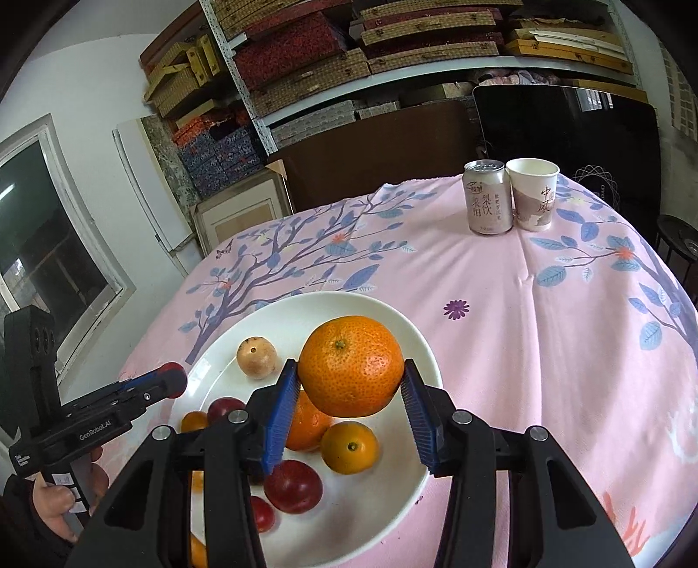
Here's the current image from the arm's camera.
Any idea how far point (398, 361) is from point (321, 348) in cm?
3.2
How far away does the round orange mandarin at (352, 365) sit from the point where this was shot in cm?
10.0
